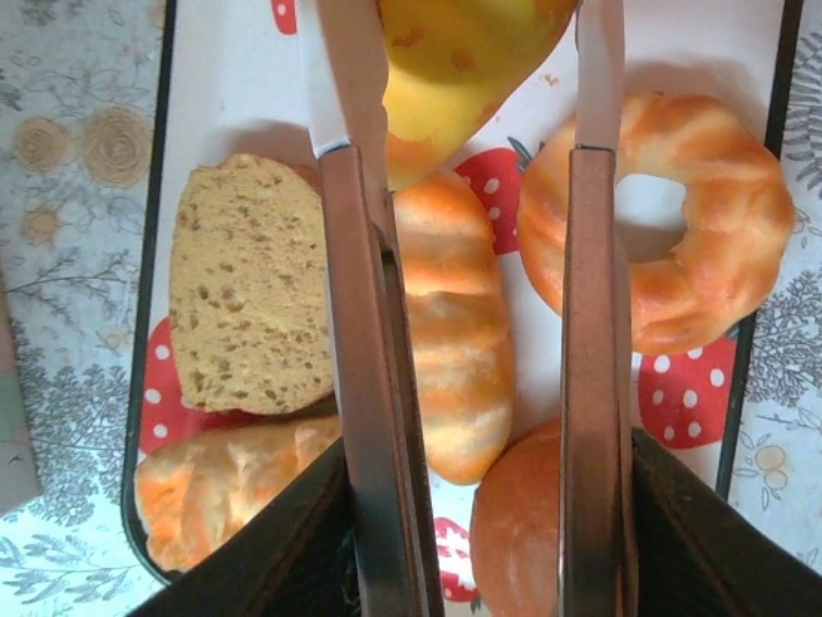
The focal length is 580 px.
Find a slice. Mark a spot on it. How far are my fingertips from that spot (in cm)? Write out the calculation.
Where the fingertips would meet: pixel (490, 459), depth ≈ 9.6 cm
Slice: pixel (249, 255), depth ≈ 24.4 cm
Ahead = object depth - fingertip depth = 24.4 - 9.6 = 14.8 cm
Right of the fingertips ≈ -9.9 cm
Down from the fingertips ≈ -3.6 cm
Straight-line distance = sqrt(ahead^2 + right^2 + down^2) = sqrt(14.8^2 + (-9.9)^2 + (-3.6)^2) = 18.2 cm
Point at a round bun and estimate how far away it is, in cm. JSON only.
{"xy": [717, 274], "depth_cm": 21.7}
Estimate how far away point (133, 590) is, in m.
0.284
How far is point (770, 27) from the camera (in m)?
0.238
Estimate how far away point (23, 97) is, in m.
0.279
